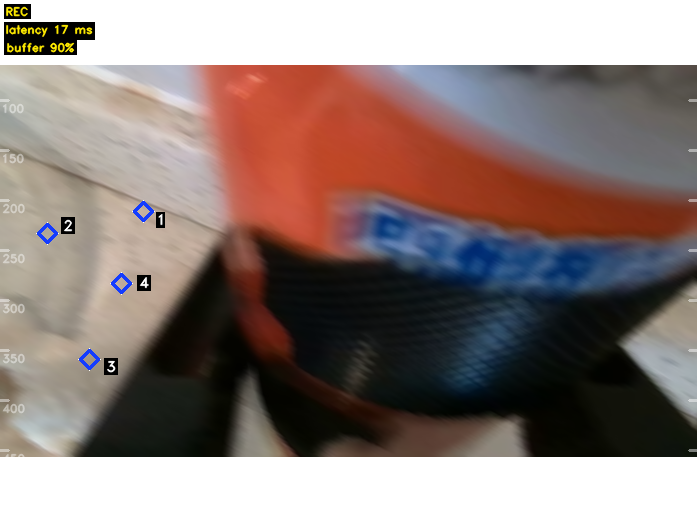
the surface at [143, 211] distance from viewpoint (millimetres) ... 188
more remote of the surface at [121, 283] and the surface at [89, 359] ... surface at [121, 283]
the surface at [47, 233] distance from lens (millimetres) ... 176
